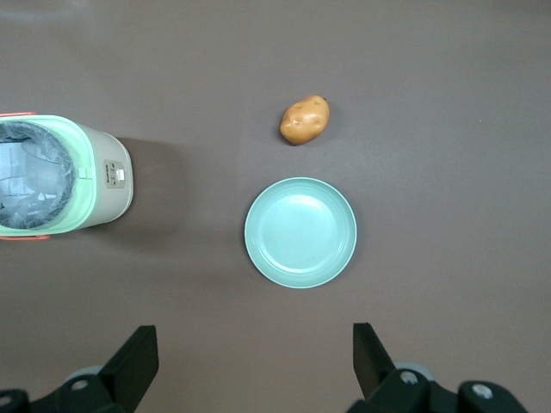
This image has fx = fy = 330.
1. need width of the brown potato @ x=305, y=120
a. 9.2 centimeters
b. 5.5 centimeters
a. 9.2 centimeters
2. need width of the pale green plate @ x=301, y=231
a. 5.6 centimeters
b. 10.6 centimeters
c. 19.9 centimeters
c. 19.9 centimeters
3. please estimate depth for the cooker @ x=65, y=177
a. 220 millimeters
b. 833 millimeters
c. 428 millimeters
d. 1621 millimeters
c. 428 millimeters
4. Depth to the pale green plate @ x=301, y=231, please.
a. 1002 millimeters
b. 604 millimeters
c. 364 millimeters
b. 604 millimeters
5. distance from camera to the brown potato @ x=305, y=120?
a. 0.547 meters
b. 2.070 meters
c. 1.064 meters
a. 0.547 meters
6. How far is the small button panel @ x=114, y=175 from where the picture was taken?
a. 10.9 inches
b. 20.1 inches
b. 20.1 inches
